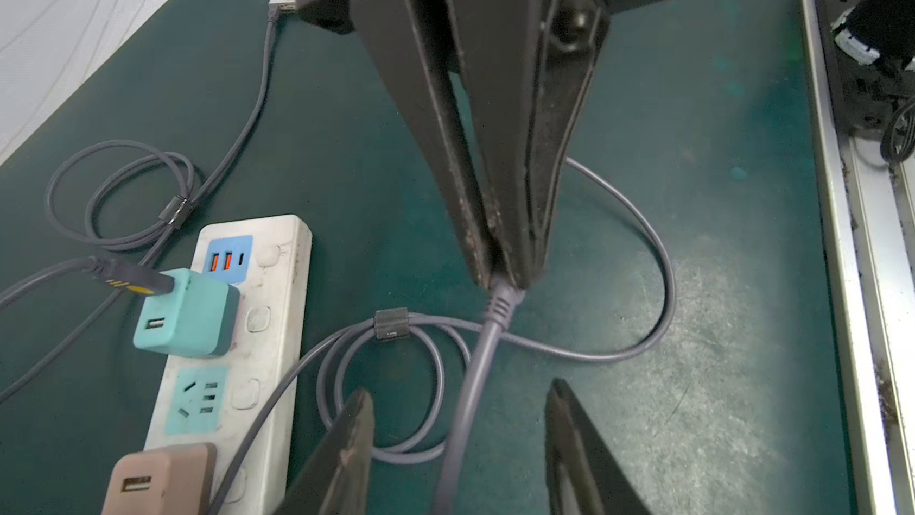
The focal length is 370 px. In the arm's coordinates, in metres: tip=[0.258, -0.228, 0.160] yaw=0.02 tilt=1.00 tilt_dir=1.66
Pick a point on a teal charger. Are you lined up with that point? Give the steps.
Teal charger: pixel (186, 320)
Where the gripper would land, going straight down: (472, 422)
Gap right in the picture ~ -0.151 m
Gap up in the picture ~ 0.046 m
Picture right, in the arm's axes = (cos(yaw), sin(yaw)) = (cos(0.02), sin(0.02)) = (1.000, 0.020)
Picture up, in the arm's axes = (-sin(yaw), cos(yaw)) = (-0.020, 1.000)
Move = gap right * picture right + gap up * picture up = -0.151 * (1.000, 0.020) + 0.046 * (-0.020, 1.000) = (-0.152, 0.043) m
Goal = tip + move = (0.258, -0.228) + (-0.152, 0.043) = (0.106, -0.185) m
Length of the move = sqrt((-0.152)**2 + 0.043**2) = 0.158 m
Lined up (within 0.02 m)? 0.158 >= 0.02, so no
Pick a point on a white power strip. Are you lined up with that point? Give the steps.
White power strip: pixel (262, 355)
Where the gripper would land, going straight down: (472, 422)
Gap right in the picture ~ -0.127 m
Gap up in the picture ~ 0.035 m
Picture right, in the arm's axes = (cos(yaw), sin(yaw)) = (cos(0.02), sin(0.02)) = (1.000, 0.020)
Picture up, in the arm's axes = (-sin(yaw), cos(yaw)) = (-0.020, 1.000)
Move = gap right * picture right + gap up * picture up = -0.127 * (1.000, 0.020) + 0.035 * (-0.020, 1.000) = (-0.128, 0.032) m
Goal = tip + move = (0.258, -0.228) + (-0.128, 0.032) = (0.130, -0.196) m
Length of the move = sqrt((-0.128)**2 + 0.032**2) = 0.132 m
Lined up (within 0.02 m)? 0.132 >= 0.02, so no
